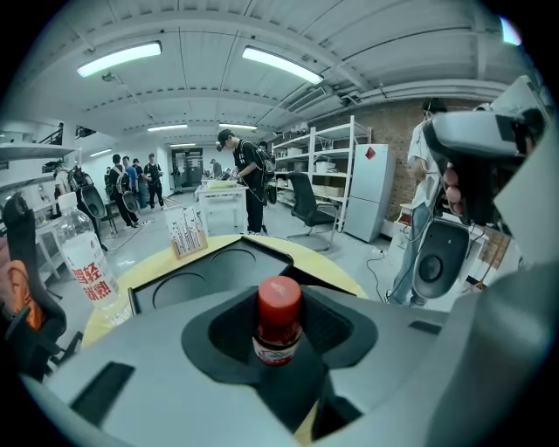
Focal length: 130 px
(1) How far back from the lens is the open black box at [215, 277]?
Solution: Approximately 0.188 m.
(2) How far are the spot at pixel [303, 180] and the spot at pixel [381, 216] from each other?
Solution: Close to 1.496 m.
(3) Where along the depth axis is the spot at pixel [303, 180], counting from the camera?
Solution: It's roughly 1.347 m from the lens.
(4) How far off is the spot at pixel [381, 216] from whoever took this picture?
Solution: It's roughly 1.801 m from the lens.
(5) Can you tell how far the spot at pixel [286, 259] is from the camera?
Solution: I'd estimate 0.237 m.
